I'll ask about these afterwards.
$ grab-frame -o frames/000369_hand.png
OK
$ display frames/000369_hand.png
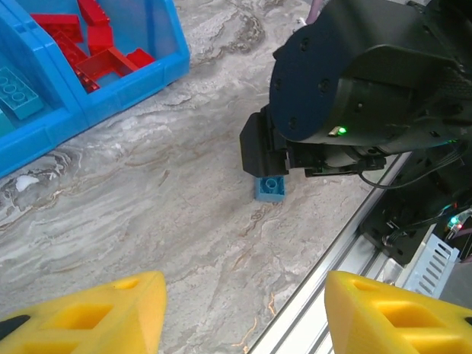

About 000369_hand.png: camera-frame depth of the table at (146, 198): 13.5 inches.
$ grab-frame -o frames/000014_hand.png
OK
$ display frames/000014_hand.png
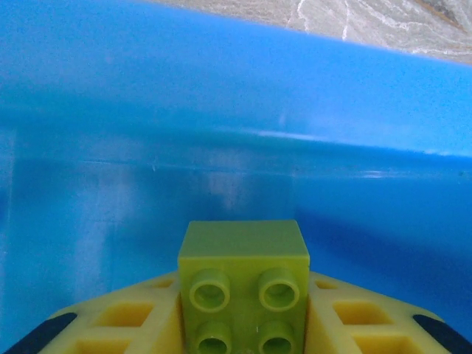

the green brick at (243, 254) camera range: 2.8 inches.
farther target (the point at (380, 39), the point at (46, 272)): The point at (380, 39).
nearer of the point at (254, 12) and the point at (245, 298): The point at (245, 298).
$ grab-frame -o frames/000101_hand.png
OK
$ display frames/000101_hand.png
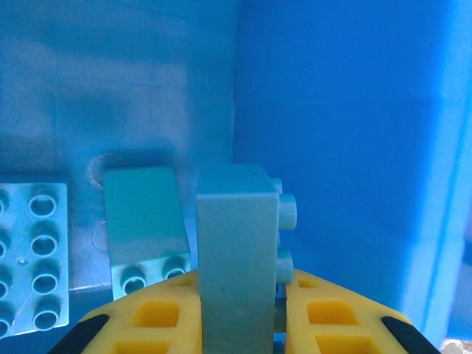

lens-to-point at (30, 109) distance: 4.7 inches.
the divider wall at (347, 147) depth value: 3.7 inches.
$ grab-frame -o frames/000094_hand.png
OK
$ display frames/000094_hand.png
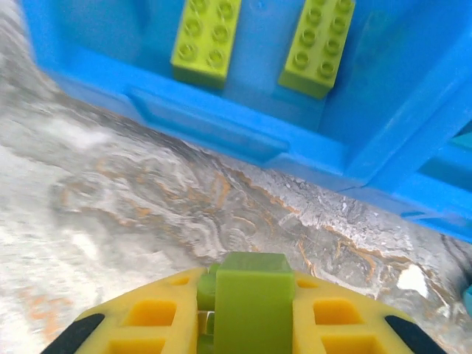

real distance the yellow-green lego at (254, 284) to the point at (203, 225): 3.9 inches.
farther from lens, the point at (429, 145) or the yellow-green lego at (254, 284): The point at (429, 145).
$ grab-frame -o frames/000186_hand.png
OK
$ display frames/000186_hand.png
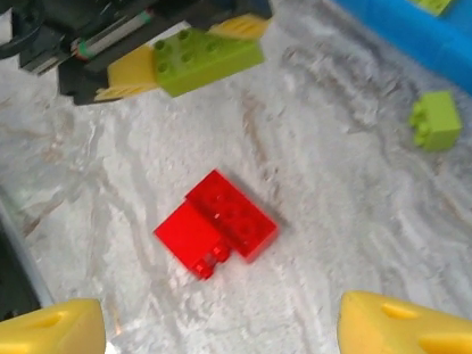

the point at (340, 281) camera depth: 11.9 inches.
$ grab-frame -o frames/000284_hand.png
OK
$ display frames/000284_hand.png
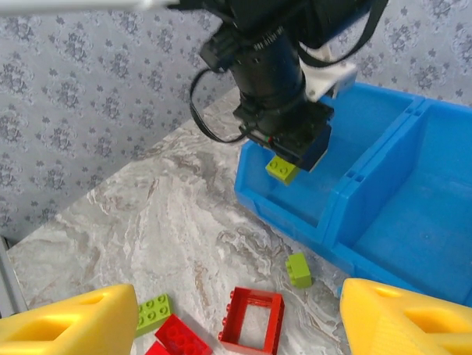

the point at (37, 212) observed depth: 24.3 inches.
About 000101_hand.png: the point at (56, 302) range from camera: 4.8 inches.
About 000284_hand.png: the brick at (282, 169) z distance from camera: 14.3 inches.
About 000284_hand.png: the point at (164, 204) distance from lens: 21.1 inches.
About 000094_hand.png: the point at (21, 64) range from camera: 6.8 inches.
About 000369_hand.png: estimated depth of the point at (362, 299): 2.8 inches.
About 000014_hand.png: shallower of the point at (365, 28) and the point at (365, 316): The point at (365, 316).
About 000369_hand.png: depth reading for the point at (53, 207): 12.6 inches.
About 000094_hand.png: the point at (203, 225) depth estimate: 6.7 inches.
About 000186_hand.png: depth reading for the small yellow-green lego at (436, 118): 12.0 inches.
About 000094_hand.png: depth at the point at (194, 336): 3.0 inches.
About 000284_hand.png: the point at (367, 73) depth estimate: 25.3 inches.
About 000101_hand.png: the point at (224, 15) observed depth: 5.8 inches.
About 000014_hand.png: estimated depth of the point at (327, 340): 2.3 inches.
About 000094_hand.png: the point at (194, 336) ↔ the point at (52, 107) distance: 6.4 inches.
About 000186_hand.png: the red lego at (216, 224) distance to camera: 12.1 inches.
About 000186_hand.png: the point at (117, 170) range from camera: 14.4 inches.
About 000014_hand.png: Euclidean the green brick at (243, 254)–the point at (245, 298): 0.5 inches.
